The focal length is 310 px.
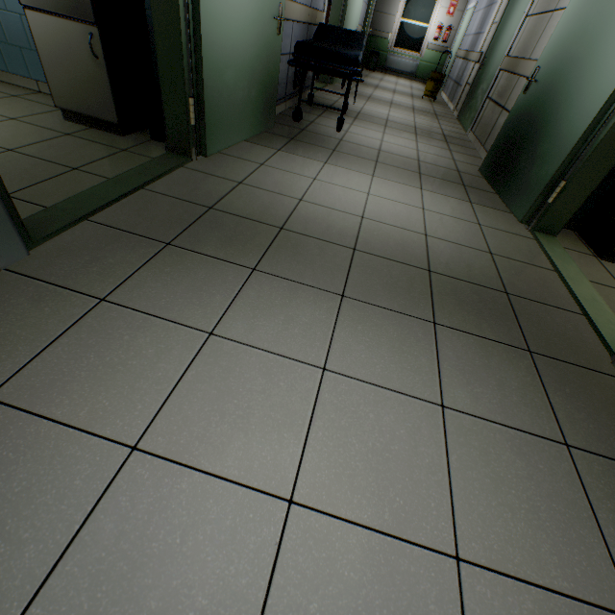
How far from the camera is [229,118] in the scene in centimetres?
272

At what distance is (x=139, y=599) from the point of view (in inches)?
28.0

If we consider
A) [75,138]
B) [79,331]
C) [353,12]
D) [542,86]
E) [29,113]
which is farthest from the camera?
[353,12]

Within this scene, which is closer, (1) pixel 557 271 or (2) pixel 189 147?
(1) pixel 557 271

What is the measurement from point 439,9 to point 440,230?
1301cm

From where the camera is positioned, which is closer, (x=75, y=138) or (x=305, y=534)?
(x=305, y=534)

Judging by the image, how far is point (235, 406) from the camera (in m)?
1.09

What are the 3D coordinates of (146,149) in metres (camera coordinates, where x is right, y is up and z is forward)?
(-1.36, 1.33, 2.59)

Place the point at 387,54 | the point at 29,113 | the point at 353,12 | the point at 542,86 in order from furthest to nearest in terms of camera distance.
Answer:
1. the point at 387,54
2. the point at 353,12
3. the point at 542,86
4. the point at 29,113

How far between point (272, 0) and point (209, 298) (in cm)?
295

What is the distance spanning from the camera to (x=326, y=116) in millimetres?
4688

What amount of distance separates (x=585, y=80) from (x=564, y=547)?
10.5 feet

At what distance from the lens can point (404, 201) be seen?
2770mm

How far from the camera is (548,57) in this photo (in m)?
2.95

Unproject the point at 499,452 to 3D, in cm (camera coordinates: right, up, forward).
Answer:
(71, -54, 114)

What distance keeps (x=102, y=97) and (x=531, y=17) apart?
5.61 meters

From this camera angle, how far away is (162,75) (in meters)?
2.21

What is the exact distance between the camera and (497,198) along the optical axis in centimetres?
330

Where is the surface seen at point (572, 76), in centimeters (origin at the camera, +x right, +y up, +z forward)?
(220, 192, 255)

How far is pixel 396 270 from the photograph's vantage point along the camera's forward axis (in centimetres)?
192

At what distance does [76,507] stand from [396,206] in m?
2.70

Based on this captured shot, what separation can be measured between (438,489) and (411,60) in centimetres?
1477

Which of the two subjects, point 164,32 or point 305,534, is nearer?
point 305,534
